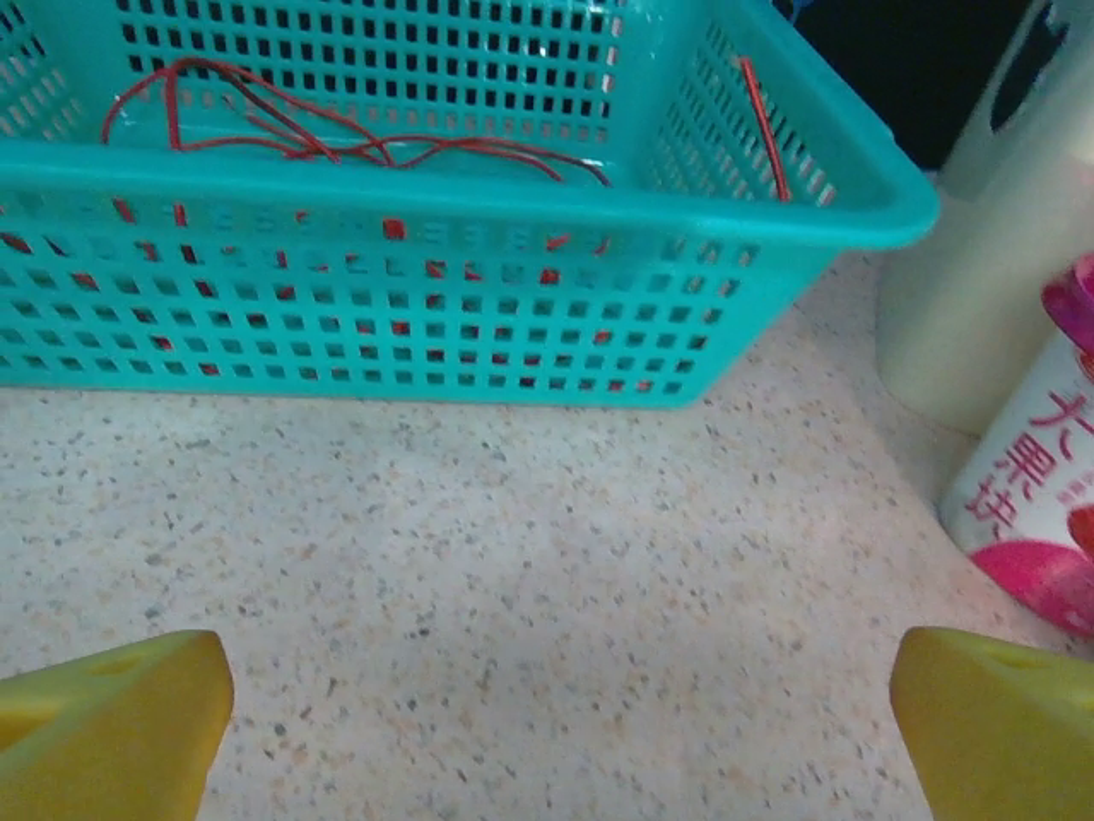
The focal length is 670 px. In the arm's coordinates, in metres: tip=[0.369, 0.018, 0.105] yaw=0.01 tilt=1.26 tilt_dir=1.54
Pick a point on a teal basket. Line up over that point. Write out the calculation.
Teal basket: at (513, 202)
Where the gripper would land: below the image
Gap right in the image ≈ -0.012 m
Gap up in the image ≈ 0.100 m
Image right, in the arm's axes = (cos(yaw), sin(yaw)) = (cos(0.01), sin(0.01)) = (1.000, 0.010)
Image up, in the arm's axes = (-sin(yaw), cos(yaw)) = (-0.010, 1.000)
Move = gap right · image right + gap up · image up = -0.012 · (1.000, 0.010) + 0.100 · (-0.010, 1.000) = (-0.013, 0.100) m
Goal = tip + move = (0.369, 0.018) + (-0.013, 0.100) = (0.356, 0.118) m
Distance to move = √((-0.013)² + 0.100²) = 0.101 m
Already lined up (within 0.02 m)? 0.101 ≥ 0.02, so no
